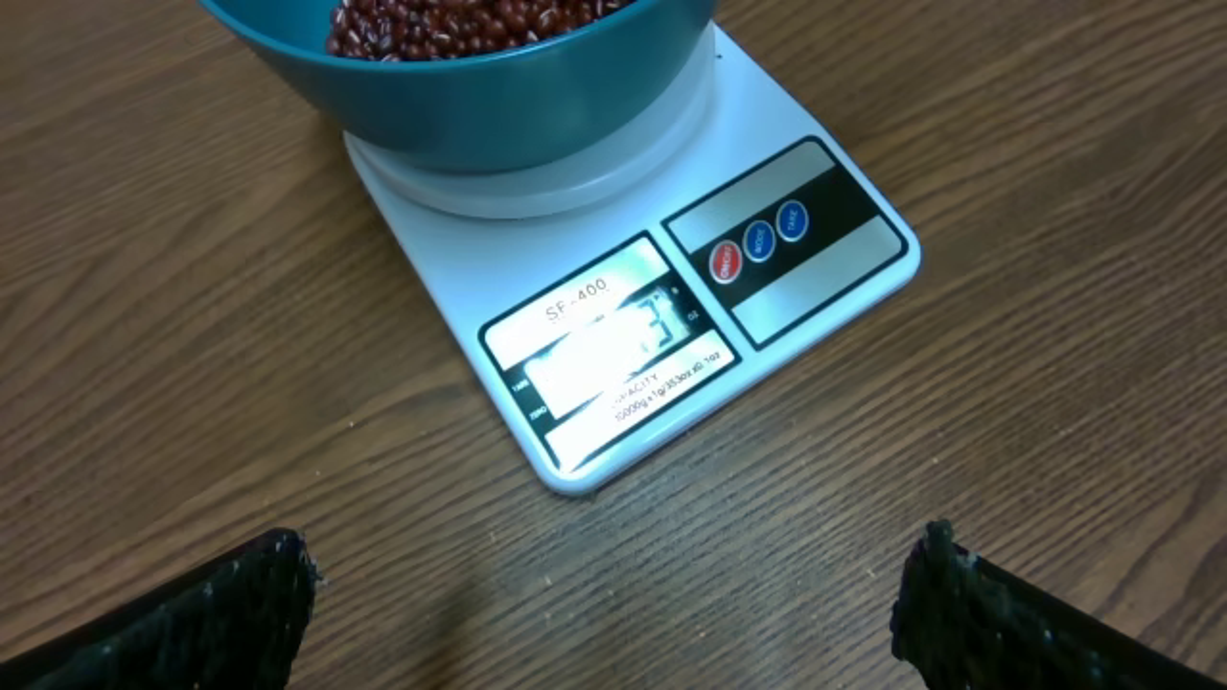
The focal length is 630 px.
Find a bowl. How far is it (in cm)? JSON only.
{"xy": [501, 112], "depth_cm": 15.9}
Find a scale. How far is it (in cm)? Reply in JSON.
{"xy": [645, 267], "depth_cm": 21.1}
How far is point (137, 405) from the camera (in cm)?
22.4
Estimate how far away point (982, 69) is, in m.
0.262
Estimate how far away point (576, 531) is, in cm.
19.8
